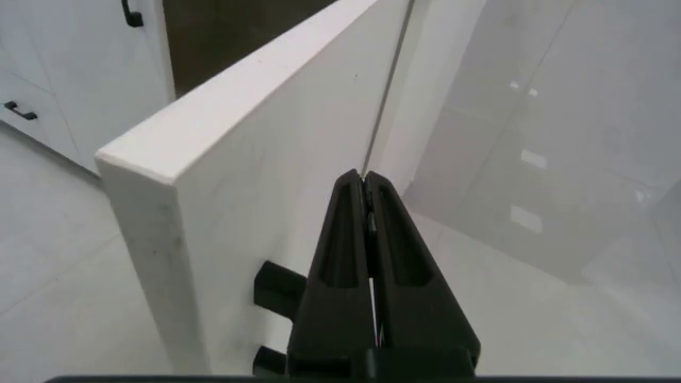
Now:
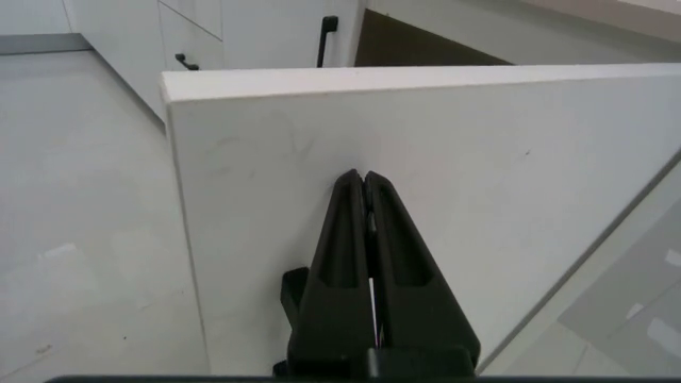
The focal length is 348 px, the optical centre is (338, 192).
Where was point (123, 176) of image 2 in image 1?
out of view
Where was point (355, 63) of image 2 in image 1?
[161, 10]
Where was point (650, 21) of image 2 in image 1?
out of view
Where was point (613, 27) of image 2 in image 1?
out of view
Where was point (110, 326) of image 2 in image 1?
out of view
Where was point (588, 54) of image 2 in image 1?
out of view
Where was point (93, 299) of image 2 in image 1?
out of view
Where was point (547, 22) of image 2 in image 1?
out of view
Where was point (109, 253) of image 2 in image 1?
out of view
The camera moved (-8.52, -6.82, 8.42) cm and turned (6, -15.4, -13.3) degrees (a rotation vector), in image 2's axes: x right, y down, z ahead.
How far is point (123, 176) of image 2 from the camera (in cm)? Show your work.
In image 1: out of view, so can't triangulate
Depth by eye ≈ 111.0 cm
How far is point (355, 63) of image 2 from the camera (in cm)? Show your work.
In image 1: (161, 10)
Lens distortion: small
Corrected for the turn = (161, 10) rotated by (-6, 15.4, 13.3) degrees = (307, 45)
Shift in x = 307 − 355 = -48 px
Pixels from centre = 307 − 338 = -31 px
Depth = (focal length × move right − pixels from centre × move ahead) / shift = (348 × (-8.52) − (-31) × 8.42) / (-48) = (-2964.96 − (-261.02)) / (-48) = -2703.94 / (-48) = 56.3 cm
